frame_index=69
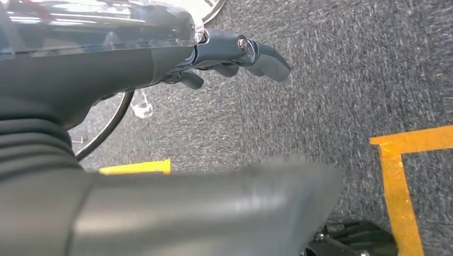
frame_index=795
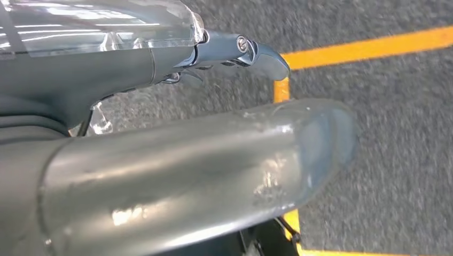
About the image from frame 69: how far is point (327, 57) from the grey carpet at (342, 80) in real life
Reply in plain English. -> Measured point to point, the grey carpet at (342, 80) and point (327, 57) are 3.4 centimeters apart.
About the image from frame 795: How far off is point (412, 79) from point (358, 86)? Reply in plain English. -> A straight line from point (358, 86) to point (412, 79) would be 5.8 centimeters long.
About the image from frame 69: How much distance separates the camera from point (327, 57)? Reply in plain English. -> Point (327, 57) lies at roughly 27.0 centimeters from the camera.
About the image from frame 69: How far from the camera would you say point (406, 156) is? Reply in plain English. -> Point (406, 156) is at a depth of 21.5 centimeters.
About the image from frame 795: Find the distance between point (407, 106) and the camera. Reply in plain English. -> Point (407, 106) has a depth from the camera of 27.5 centimeters.
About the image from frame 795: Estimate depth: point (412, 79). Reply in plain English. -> Point (412, 79) sits 26.8 centimeters from the camera.
